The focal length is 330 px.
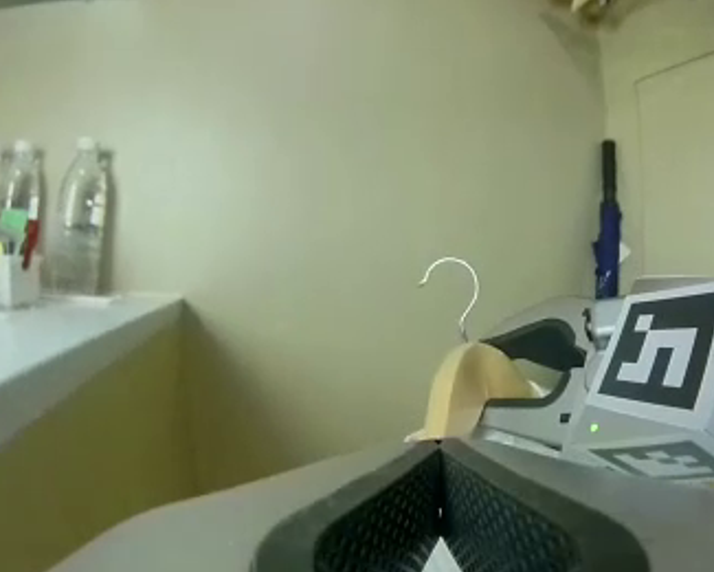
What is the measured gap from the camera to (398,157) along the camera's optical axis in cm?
55.8

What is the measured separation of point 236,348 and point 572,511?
0.526 m

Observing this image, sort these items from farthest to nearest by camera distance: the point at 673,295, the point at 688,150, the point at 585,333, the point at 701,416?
1. the point at 688,150
2. the point at 585,333
3. the point at 673,295
4. the point at 701,416

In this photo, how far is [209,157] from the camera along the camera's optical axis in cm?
49.6

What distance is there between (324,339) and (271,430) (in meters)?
0.176

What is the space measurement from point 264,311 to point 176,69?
1.358 feet

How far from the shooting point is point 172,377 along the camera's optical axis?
0.435m

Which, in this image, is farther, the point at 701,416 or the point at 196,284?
the point at 196,284

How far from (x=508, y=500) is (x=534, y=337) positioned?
175 millimetres

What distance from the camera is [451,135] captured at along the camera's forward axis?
576 mm

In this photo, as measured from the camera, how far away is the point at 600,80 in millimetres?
660

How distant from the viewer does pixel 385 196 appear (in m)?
0.558

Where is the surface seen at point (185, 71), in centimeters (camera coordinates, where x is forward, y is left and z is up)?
(47.4, 29.2, 33.4)

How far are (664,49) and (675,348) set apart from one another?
93.8 centimetres

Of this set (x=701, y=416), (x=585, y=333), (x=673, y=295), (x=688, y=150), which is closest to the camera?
(x=701, y=416)

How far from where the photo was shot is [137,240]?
0.482 metres

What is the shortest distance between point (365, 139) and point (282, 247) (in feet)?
0.747

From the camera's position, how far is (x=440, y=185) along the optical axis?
1.896 feet

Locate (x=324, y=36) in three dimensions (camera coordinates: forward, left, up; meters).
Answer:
(0.513, 0.079, 0.435)

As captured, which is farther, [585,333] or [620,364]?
[585,333]

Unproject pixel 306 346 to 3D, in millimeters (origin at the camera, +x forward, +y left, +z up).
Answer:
(547, 83, -97)

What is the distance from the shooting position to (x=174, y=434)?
1.407 feet
